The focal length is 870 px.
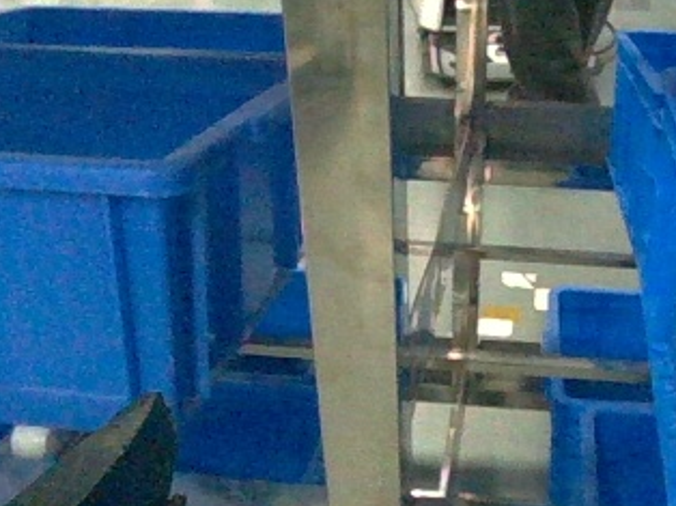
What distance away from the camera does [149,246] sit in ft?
1.590

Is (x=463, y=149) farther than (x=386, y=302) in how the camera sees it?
Yes

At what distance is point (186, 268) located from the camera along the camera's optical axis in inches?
20.11

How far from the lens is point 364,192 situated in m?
0.338

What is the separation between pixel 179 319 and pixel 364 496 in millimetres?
152

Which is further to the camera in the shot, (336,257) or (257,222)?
(257,222)

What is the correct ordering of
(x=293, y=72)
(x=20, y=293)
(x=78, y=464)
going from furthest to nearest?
1. (x=20, y=293)
2. (x=293, y=72)
3. (x=78, y=464)

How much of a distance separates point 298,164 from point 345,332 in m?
0.081

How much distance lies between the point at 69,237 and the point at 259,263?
0.165 metres

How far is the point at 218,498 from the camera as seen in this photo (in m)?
0.498

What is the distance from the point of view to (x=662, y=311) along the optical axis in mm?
500

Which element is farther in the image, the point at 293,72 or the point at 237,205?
the point at 237,205

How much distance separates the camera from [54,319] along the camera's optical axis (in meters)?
0.515

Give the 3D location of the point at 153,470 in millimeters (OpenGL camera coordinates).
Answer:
(-19, -23, -98)

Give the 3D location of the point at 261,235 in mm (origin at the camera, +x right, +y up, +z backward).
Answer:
(-51, 13, -618)

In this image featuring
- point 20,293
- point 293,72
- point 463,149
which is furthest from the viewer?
point 463,149

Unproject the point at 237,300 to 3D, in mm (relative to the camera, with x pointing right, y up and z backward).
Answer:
(-64, -30, -591)

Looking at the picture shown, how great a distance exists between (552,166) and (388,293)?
2.574 feet

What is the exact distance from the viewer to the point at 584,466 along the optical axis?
885mm

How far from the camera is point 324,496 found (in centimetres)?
49.1

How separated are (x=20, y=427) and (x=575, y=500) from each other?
56.5cm

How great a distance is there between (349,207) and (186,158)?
16.0cm

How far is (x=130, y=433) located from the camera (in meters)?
0.093
